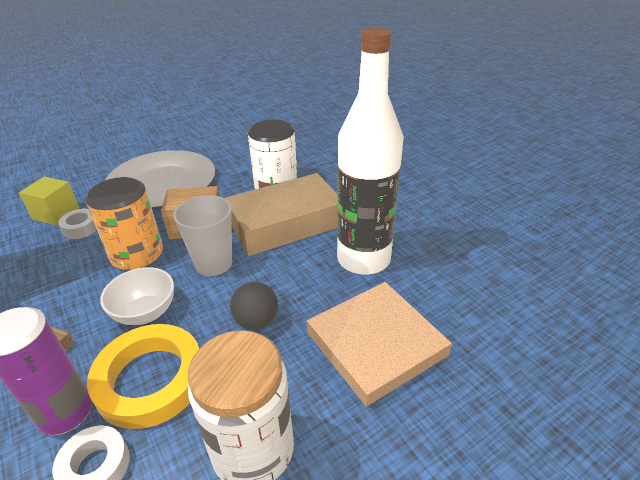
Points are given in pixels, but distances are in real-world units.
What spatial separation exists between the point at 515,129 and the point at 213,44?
37.78 inches

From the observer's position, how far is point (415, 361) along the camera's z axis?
0.49 meters

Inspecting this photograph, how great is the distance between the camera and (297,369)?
20.29 inches

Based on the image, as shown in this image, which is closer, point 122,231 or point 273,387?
point 273,387

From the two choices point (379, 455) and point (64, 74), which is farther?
point (64, 74)

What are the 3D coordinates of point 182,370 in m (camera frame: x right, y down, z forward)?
(-0.144, 0.137, 0.488)

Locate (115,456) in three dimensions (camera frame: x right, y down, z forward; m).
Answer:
(-0.186, 0.197, 0.424)

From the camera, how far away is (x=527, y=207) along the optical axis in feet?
2.45

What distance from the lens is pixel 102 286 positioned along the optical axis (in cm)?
62.3

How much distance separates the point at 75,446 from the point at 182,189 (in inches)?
15.05

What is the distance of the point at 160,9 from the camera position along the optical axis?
5.940 ft

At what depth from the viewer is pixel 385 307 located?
0.55 meters

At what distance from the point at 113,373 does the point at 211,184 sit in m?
0.40

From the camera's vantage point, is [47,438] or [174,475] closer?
[174,475]

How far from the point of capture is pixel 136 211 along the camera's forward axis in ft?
1.96

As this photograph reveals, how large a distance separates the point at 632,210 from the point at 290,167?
54.5cm

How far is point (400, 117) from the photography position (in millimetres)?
1014
